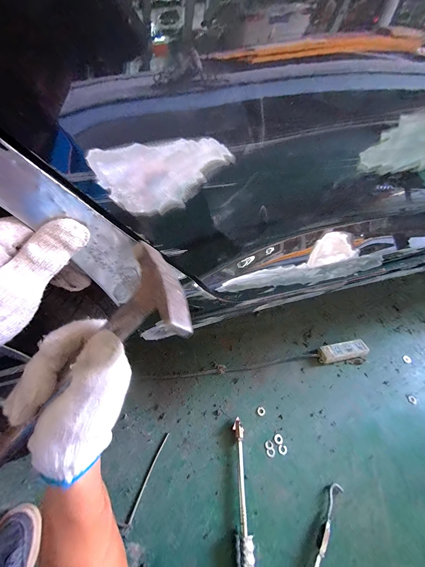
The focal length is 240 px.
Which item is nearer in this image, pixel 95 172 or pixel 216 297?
pixel 95 172

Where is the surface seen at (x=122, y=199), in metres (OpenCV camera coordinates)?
(-0.069, -0.065, 0.184)

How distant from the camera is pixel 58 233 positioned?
17.4cm

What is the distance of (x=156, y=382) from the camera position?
29.15 inches

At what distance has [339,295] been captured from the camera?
0.985 metres

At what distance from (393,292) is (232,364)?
785mm

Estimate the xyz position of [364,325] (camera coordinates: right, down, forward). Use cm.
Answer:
(60.4, 16.8, 94.8)

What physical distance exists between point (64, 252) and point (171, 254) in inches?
3.73

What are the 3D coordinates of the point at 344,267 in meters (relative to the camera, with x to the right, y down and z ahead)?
(0.206, -0.025, 0.371)

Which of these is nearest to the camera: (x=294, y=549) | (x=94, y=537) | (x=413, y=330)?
(x=94, y=537)

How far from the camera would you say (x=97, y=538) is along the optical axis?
8.57 inches

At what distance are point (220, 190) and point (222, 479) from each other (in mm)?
715

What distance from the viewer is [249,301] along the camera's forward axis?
0.374m

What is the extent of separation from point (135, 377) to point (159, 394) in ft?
0.297

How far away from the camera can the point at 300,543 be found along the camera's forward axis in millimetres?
553

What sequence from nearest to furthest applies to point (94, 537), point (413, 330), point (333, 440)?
point (94, 537) → point (333, 440) → point (413, 330)

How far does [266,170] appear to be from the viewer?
0.212 metres

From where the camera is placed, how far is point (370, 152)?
0.746 feet

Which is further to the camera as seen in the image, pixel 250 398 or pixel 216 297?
pixel 250 398

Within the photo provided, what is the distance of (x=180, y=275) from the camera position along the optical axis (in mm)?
274

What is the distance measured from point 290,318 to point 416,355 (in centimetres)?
47.6

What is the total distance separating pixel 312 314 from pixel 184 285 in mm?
801

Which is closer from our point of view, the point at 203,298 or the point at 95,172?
the point at 95,172
